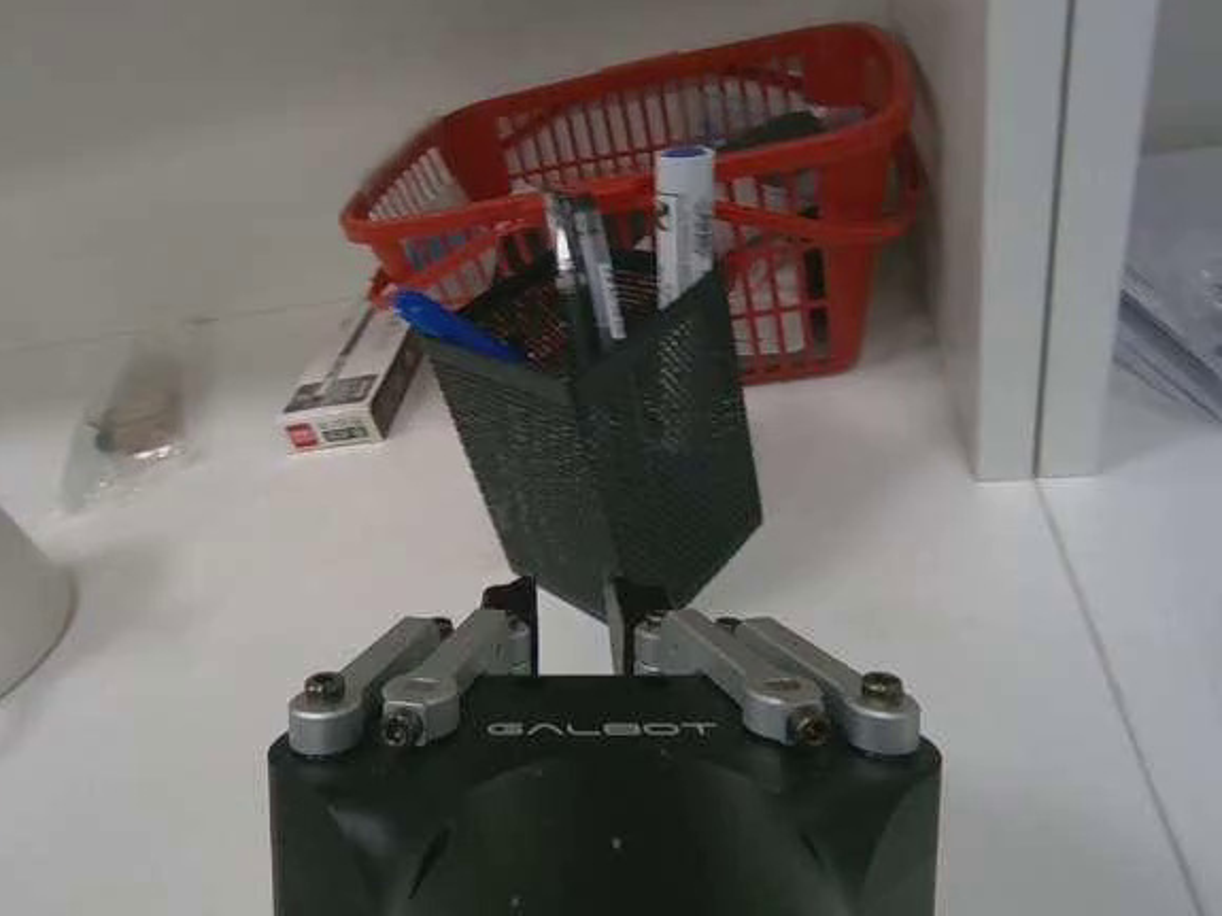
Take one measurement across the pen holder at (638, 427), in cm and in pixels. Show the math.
Real span ≈ 9.5 cm
Opposite edges: (468, 456), (743, 410)
Apparent span = √((743 − 468)² + (456 − 410)²) = 279 px
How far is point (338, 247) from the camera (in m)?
0.577
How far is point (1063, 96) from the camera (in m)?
0.220
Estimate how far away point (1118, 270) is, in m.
0.245
